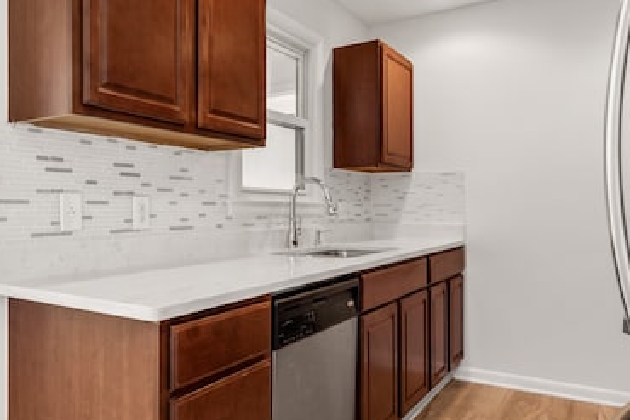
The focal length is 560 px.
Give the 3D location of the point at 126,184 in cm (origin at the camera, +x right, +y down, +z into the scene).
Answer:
(-70, -9, 200)

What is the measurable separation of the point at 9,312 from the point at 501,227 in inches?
117

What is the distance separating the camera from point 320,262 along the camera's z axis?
2240 millimetres

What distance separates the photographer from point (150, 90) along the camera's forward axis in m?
1.64

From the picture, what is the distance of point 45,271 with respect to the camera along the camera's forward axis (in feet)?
5.44

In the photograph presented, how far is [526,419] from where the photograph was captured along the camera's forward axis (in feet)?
10.2

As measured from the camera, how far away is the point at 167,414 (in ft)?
4.15

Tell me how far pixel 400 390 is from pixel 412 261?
617 mm

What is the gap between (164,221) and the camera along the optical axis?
2.17 m

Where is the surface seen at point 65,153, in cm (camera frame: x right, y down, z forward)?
(-82, -18, 176)

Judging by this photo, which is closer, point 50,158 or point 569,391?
point 50,158

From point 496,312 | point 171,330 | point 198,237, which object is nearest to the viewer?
point 171,330

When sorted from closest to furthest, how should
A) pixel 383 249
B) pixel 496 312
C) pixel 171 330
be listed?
pixel 171 330 < pixel 383 249 < pixel 496 312

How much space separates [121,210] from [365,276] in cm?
98

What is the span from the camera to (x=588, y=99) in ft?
11.3

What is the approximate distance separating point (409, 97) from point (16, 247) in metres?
2.82

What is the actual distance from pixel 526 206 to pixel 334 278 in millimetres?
2019

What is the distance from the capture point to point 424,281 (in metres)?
3.00

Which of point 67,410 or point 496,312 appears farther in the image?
point 496,312

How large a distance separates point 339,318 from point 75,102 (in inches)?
46.0

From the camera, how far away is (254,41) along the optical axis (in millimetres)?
2135

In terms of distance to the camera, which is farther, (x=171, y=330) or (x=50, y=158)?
(x=50, y=158)

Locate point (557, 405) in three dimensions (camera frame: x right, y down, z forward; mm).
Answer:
(1353, 1108, 3356)
